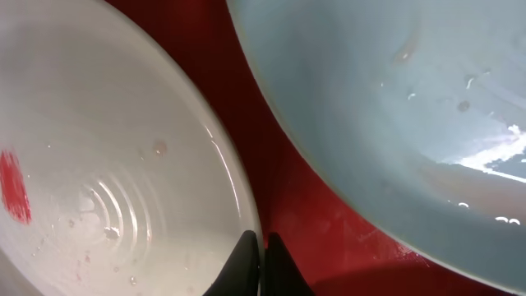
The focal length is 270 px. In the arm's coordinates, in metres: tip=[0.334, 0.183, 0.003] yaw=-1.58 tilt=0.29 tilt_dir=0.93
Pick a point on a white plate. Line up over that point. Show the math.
White plate: at (143, 212)
Going straight down, the gripper lands at: (266, 229)
Error right in the picture ≈ -0.053 m
Error up in the picture ≈ 0.002 m
Picture right, in the arm's axes = (cos(yaw), sin(yaw)) = (cos(-1.58), sin(-1.58)) = (-0.009, -1.000)
Picture up, in the arm's axes = (-sin(yaw), cos(yaw)) = (1.000, -0.009)
Move = error right · picture right + error up · picture up = -0.053 · (-0.009, -1.000) + 0.002 · (1.000, -0.009) = (0.002, 0.053) m
New position = tip + move = (0.334, 0.183) + (0.002, 0.053) = (0.336, 0.236) m
Length of the move = √(0.002² + 0.053²) = 0.053 m
Lined up already (within 0.02 m)? 0.053 ≥ 0.02, so no
